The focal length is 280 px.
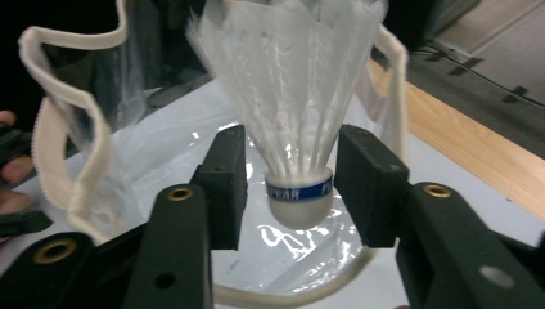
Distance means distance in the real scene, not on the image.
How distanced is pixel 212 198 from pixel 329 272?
0.789 feet

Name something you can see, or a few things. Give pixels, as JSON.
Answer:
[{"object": "shuttlecock", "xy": [296, 121]}]

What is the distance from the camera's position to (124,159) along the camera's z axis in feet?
1.263

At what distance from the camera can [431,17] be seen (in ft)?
4.457

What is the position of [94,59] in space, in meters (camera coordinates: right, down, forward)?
(-0.151, -0.080, 0.236)

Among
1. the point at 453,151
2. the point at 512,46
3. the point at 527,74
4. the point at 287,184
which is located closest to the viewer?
the point at 287,184

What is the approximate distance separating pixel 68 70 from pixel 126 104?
0.063 metres

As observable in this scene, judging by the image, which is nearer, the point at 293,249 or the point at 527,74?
the point at 293,249

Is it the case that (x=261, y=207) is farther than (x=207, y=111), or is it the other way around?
(x=207, y=111)

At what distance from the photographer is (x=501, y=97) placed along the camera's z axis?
1278 millimetres

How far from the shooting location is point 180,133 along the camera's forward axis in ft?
1.313

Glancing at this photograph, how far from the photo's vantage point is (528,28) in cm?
155.1

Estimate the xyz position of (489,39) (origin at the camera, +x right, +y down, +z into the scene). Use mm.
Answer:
(1197, -634, 1529)

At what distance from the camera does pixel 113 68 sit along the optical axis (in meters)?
0.253

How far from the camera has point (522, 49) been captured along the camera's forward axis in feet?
4.779

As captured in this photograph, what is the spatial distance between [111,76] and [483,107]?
1496mm

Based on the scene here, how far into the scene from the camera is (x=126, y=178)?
0.367m

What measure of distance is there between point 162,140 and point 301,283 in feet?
0.866
